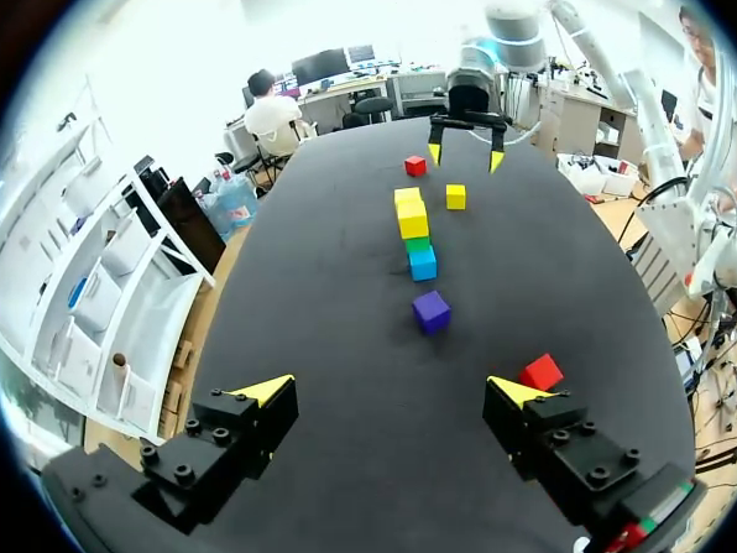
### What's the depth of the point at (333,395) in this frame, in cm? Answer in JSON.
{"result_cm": 25.3}

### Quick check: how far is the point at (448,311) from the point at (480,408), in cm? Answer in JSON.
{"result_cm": 10.6}

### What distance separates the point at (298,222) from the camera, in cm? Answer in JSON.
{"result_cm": 47.5}

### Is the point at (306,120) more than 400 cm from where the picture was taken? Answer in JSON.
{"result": false}

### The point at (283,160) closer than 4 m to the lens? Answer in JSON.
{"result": true}

